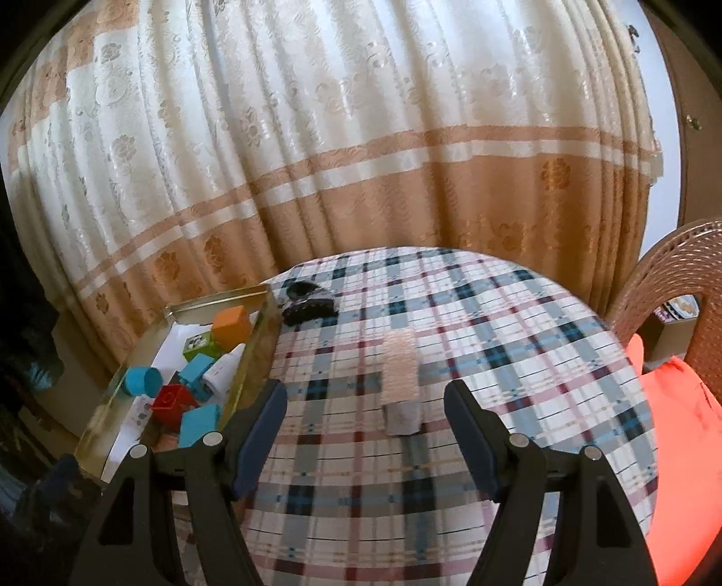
- How big is the depth gap between the curtain seen at <361, 135> and the tray seen at <253, 356>?
A. 78 millimeters
B. 153 millimeters
- B
- How big is the depth gap between the plaid cloth seen at <496, 361> and the small pink-and-white box seen at <400, 382>?
A. 38 millimeters
B. 82 millimeters
- A
- How big is the depth gap between point <260, 250> and point <346, 180>?
A. 30 millimeters
B. 43 millimeters
C. 62 millimeters
D. 89 millimeters
- D
- How big is the depth gap between point <336, 162> and point <277, 486>?
A. 246 millimeters
B. 145 millimeters
- A
- Could you check which is nearer to the camera, point <262, 368> or point <464, 220>?
A. point <464, 220>
B. point <262, 368>
- B
